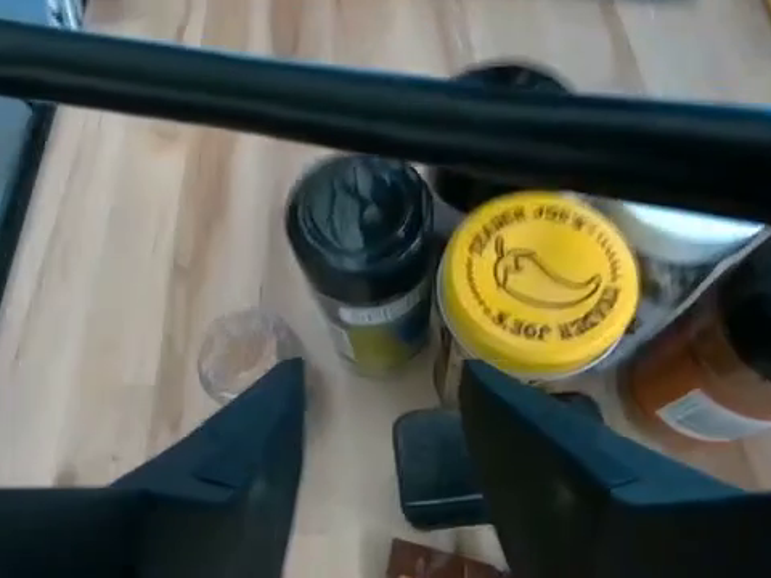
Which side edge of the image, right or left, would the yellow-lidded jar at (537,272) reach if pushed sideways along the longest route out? left
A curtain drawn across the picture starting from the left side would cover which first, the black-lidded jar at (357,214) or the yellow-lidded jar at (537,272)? the black-lidded jar
